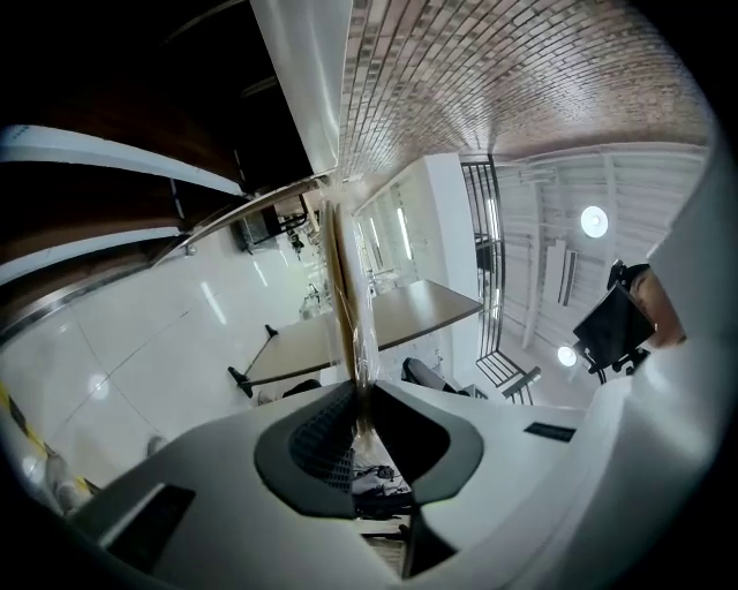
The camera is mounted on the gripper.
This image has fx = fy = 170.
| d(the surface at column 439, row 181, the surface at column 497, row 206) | 148 centimetres |
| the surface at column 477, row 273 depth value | 282 centimetres |
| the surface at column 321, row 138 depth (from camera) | 29 centimetres |
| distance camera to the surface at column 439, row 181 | 217 centimetres |
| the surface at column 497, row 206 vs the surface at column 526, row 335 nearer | the surface at column 497, row 206 |
